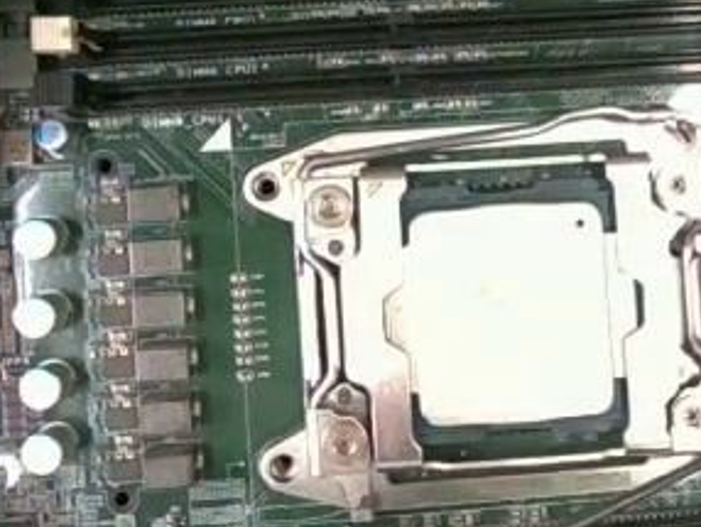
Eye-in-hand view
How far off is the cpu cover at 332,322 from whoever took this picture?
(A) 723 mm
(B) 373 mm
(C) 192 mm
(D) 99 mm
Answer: (C) 192 mm
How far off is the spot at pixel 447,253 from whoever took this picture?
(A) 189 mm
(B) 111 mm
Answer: (A) 189 mm
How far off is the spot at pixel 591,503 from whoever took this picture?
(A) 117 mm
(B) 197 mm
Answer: (B) 197 mm
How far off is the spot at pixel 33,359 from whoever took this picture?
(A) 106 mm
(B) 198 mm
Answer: (B) 198 mm
